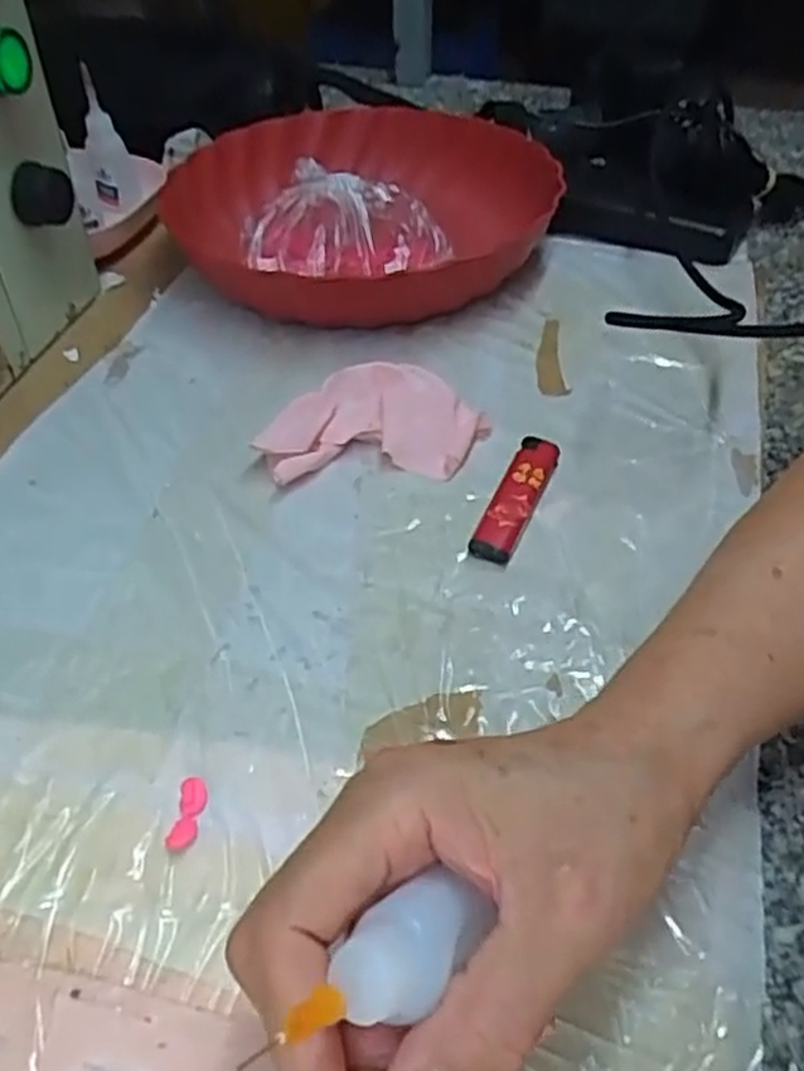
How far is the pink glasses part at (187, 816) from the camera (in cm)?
28.6
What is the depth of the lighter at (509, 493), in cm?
39.0
